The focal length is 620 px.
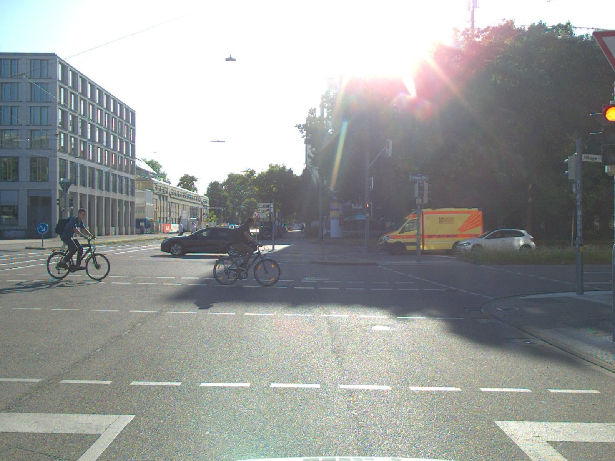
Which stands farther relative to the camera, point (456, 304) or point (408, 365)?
point (456, 304)

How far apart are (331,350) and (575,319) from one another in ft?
16.2

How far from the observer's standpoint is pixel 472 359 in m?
7.75

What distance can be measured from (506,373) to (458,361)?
676 mm

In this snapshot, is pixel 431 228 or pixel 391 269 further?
pixel 431 228

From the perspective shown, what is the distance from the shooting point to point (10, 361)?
7.07 meters

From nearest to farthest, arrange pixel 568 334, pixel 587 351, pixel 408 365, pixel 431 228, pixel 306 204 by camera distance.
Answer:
pixel 408 365
pixel 587 351
pixel 568 334
pixel 431 228
pixel 306 204

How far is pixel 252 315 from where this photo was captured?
1116 centimetres

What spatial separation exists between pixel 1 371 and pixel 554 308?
961 cm

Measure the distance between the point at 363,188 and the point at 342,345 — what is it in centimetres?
3721

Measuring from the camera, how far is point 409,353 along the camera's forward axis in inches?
317

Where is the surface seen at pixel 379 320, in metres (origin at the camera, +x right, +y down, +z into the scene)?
(1.25, 1.50, 10.73)

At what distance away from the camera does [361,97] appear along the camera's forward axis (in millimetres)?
48825

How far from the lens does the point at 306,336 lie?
29.7ft

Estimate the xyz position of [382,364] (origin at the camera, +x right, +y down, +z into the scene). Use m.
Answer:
(0.87, 1.50, 7.24)

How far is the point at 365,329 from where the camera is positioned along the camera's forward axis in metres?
9.85

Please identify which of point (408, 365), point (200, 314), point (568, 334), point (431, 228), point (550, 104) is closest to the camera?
point (408, 365)

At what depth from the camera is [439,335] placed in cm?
934

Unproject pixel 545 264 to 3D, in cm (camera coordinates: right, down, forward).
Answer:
(916, 125, 2374)

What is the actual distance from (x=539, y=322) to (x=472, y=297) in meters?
4.12

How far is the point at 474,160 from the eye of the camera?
42228mm

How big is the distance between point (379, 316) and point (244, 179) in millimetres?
68378

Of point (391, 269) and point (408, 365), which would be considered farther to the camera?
point (391, 269)
